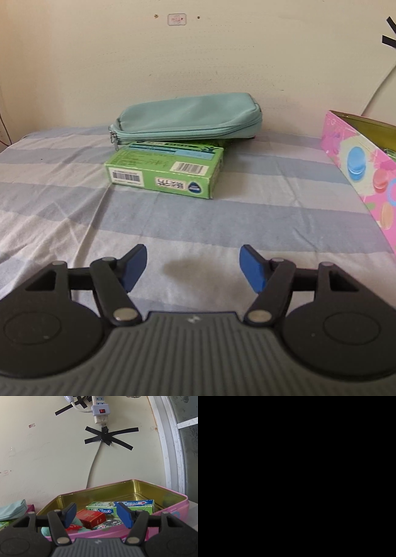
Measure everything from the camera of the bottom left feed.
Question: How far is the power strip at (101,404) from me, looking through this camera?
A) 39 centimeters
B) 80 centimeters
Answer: A

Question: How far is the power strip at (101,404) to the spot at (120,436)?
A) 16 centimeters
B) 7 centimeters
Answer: A

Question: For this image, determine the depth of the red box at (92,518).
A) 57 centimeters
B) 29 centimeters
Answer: B

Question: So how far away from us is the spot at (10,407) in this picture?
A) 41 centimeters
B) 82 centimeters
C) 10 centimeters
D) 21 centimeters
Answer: A

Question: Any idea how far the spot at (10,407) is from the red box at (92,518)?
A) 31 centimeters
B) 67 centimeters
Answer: B

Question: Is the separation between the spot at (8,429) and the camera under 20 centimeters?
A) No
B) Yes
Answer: A

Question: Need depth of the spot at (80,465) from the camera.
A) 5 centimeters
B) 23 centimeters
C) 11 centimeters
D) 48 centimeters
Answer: D

